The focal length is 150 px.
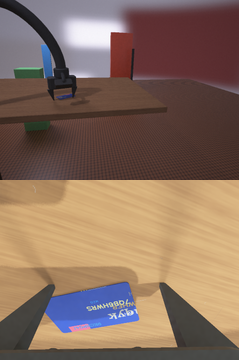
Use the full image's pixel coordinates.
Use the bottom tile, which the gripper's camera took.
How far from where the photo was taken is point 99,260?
0.358 ft

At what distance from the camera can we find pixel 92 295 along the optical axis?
0.424 feet

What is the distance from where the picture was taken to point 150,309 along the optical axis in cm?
14.3

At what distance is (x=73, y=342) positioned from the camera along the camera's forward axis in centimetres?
17.7

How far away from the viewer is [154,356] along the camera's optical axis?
5.2 centimetres

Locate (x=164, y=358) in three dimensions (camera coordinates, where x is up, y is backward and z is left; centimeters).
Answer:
(-3.1, -5.1, -1.6)

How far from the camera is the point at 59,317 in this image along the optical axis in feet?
0.483

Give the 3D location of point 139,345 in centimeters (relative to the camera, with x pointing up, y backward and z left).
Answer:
(-9.3, -18.2, -2.4)

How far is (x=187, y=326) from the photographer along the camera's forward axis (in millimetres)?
85

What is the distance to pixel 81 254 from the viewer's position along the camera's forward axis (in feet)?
0.348
